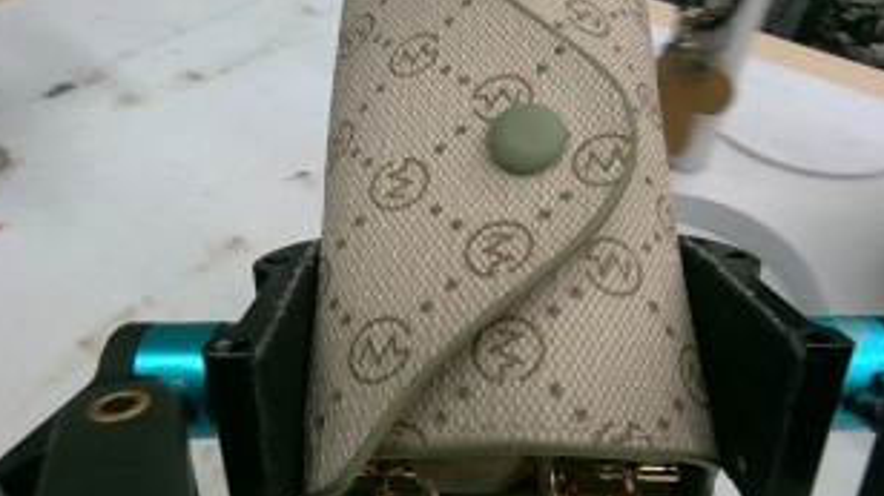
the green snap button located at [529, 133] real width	0.012 meters
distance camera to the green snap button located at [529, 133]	0.090 meters
